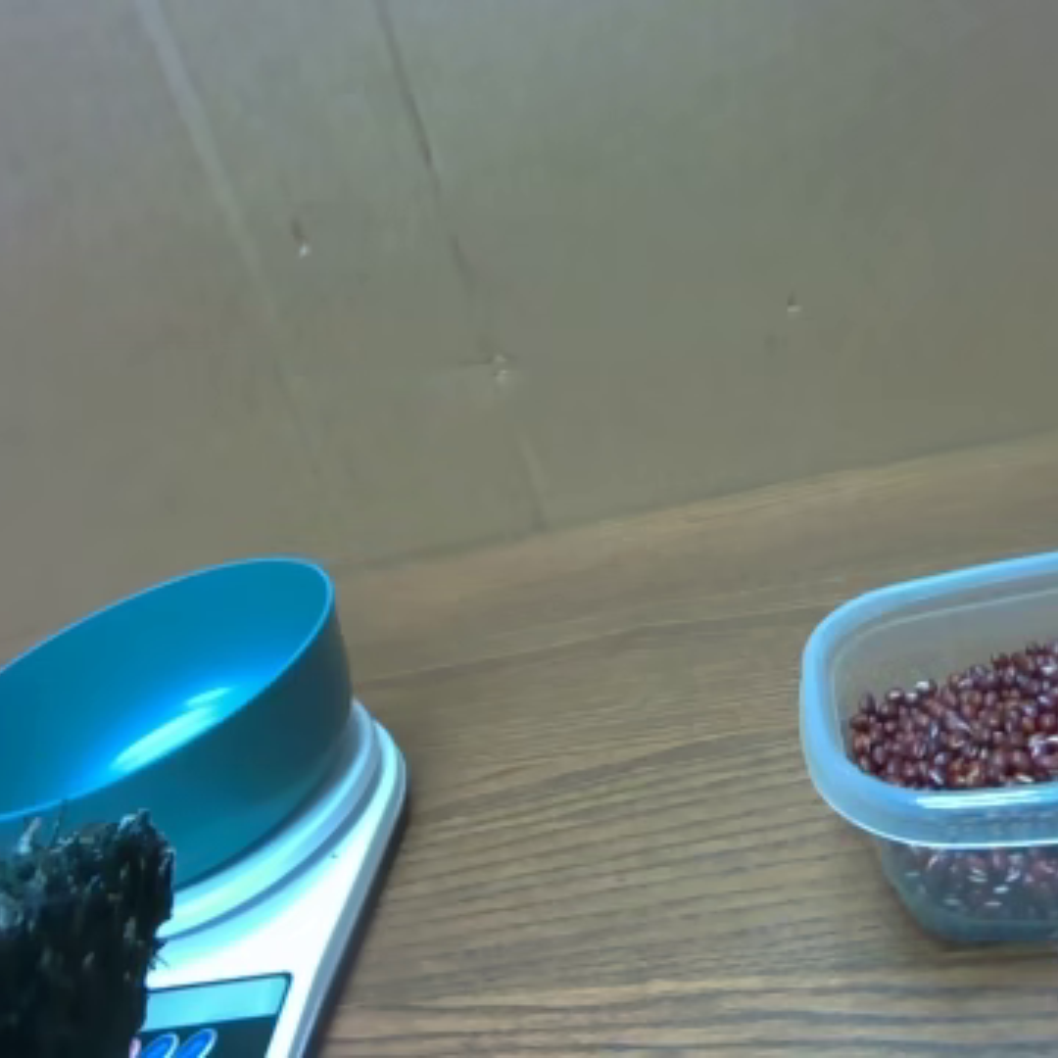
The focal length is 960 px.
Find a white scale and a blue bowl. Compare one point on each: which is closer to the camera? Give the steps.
White scale: at (265, 924), depth ≈ 34.8 cm
Blue bowl: at (171, 709), depth ≈ 44.7 cm
Depths: 34.8 < 44.7
Closer: white scale
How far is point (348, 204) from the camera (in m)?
0.588
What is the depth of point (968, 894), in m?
0.271
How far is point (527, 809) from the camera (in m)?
0.403
